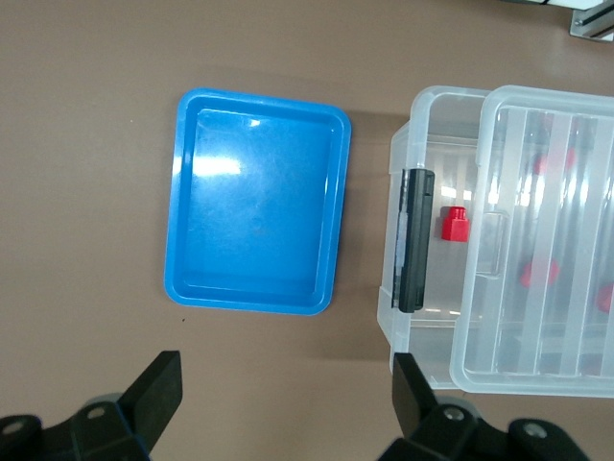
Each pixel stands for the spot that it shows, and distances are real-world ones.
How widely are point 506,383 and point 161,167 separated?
57.0cm

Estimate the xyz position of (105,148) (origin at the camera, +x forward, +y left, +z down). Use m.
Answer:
(0.568, 0.315, -0.133)

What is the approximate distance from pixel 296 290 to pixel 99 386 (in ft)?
1.171

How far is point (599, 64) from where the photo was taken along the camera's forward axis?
64.0cm

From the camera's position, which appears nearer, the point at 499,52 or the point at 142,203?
the point at 142,203

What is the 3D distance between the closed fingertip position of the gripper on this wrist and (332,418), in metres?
0.551

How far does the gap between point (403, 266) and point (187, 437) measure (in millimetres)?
472

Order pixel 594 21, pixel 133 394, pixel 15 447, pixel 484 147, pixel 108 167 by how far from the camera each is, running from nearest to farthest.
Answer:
pixel 15 447 → pixel 133 394 → pixel 484 147 → pixel 108 167 → pixel 594 21

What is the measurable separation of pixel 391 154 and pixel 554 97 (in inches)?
9.63

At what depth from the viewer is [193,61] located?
570mm

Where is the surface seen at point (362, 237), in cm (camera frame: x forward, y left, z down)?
(62.3, -8.7, 0.5)

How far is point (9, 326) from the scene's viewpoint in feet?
1.892

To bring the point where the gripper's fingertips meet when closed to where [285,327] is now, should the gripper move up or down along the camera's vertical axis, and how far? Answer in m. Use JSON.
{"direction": "down", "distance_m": 0.094}

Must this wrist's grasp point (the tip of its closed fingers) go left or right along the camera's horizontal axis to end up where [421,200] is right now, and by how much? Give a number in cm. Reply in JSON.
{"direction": "right", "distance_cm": 14.5}

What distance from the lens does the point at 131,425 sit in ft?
0.367

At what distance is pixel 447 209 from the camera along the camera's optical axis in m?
0.631

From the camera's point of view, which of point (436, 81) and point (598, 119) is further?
point (436, 81)

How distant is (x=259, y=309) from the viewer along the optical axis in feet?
1.945

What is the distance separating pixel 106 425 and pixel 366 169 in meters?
0.559

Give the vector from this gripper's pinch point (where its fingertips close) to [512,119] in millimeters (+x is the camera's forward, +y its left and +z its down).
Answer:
(272, -250, -198)

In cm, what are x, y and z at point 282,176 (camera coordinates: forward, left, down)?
(60.1, 4.4, -9.4)

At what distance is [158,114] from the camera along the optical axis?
0.572 metres

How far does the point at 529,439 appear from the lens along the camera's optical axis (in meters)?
0.093

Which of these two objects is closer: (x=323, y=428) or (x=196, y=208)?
(x=196, y=208)

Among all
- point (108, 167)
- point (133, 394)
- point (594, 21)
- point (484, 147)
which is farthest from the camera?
point (594, 21)

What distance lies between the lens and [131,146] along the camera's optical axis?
0.572 m

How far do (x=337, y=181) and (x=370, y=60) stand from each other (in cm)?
20.7
